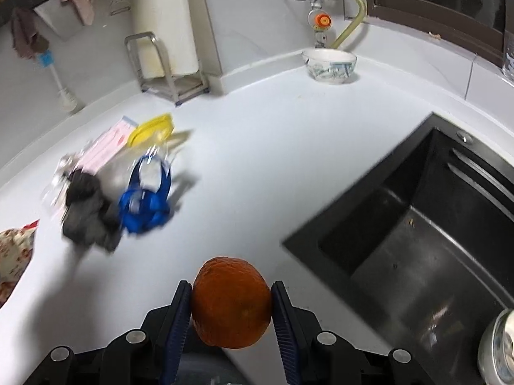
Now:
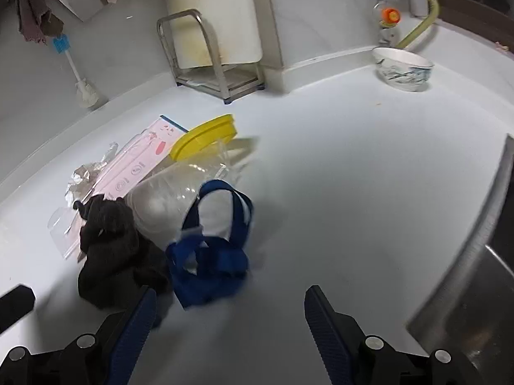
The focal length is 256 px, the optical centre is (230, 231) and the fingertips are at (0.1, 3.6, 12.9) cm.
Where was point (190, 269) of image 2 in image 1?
[135, 211]
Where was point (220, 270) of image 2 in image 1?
[152, 209]
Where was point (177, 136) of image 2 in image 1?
[131, 131]
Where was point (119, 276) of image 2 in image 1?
[89, 218]
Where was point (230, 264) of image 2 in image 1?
[159, 206]
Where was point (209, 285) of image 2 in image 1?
[144, 218]
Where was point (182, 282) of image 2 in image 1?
[127, 216]
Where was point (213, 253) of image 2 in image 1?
[147, 198]
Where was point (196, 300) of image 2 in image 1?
[136, 228]
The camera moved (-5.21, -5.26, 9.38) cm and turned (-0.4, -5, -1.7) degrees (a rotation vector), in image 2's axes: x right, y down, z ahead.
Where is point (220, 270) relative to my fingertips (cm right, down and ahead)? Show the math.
In image 1: (152, 209)
Lens distortion: small
Without the rotation = (152, 209) rotated by (0.4, 5, 1.7) degrees = (176, 206)
Shift in y = 206 − 270 = -64 px
Pixels from centre = 206 − 231 = -25 px
Depth = (focal length × move down − pixels from centre × move ahead) ÷ shift = (256 × (-5.26) − (-25) × 9.38) ÷ (-64) = (-1346.56 − (-234.5)) ÷ (-64) = -1112.06 ÷ (-64) = 17.4 cm
Right of the camera = (x − centre x) × depth ÷ focal length = (220 − 230) × 17.4 ÷ 256 = -0.7 cm
Down from the camera = (y − centre y) × depth ÷ focal length = (270 − 231) × 17.4 ÷ 256 = 2.7 cm
From the fingertips = (right, down, depth) − fingertips = (-0.7, 2.7, 17.4) − (0.1, 3.6, 12.9) = (-0.8, -0.9, 4.5) cm
Between the fingers? no
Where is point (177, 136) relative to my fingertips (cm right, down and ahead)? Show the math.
In image 1: (131, 131)
Lens distortion: too large to triangulate
Estimated depth ≈ 24.9 cm
Right of the camera ≈ -5.5 cm
Down from the camera ≈ -9.8 cm
From the fingertips = (right, down, depth) − fingertips = (-5.5, -9.8, 24.9) − (0.1, 3.6, 12.9) = (-5.6, -13.4, 12.0) cm
Between the fingers? no
